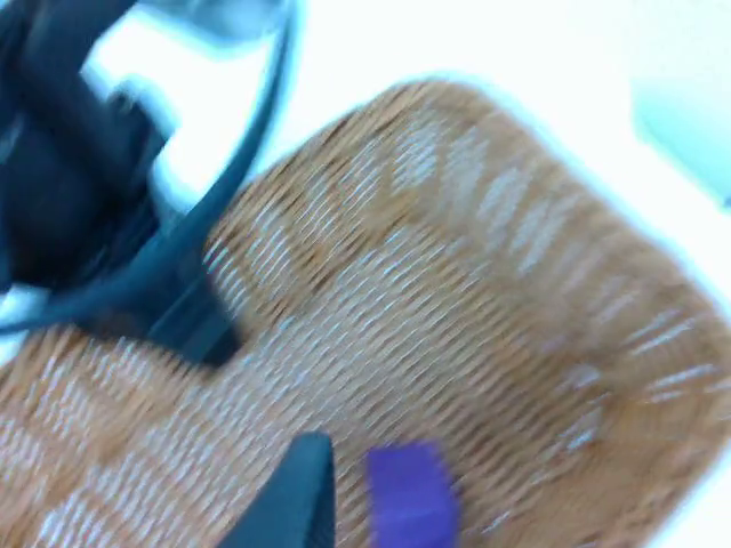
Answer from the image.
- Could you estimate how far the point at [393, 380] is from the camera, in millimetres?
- approx. 471 millimetres
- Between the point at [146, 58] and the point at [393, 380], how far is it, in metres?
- approx. 0.350 metres
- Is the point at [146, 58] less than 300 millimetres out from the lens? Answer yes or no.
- no
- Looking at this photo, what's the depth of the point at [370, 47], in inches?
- approx. 24.5 inches
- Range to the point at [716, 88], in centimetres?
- approx. 54.2 centimetres
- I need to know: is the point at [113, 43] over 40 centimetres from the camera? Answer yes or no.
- yes
